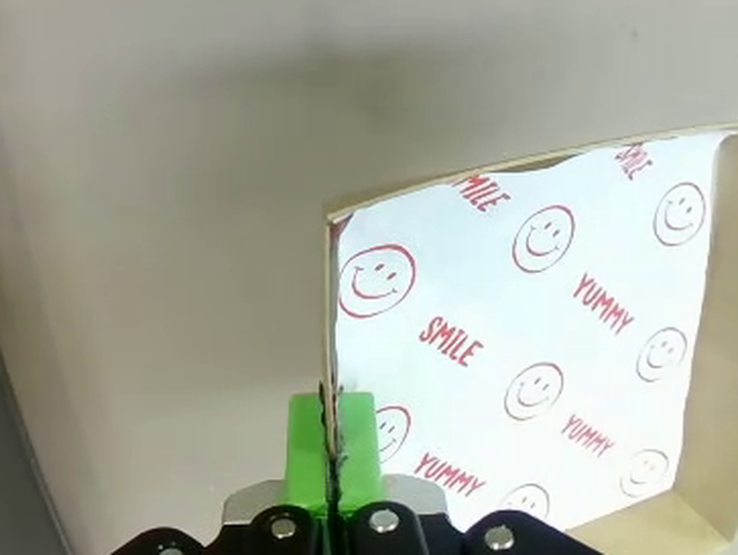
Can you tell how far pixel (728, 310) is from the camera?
7.7 inches.
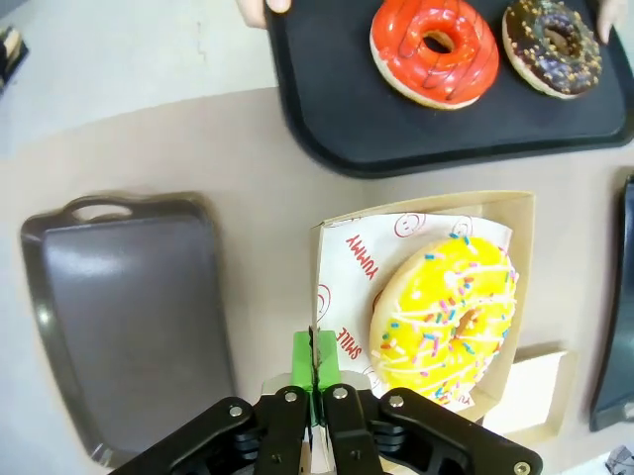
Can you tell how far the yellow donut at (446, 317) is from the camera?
6.1 inches.
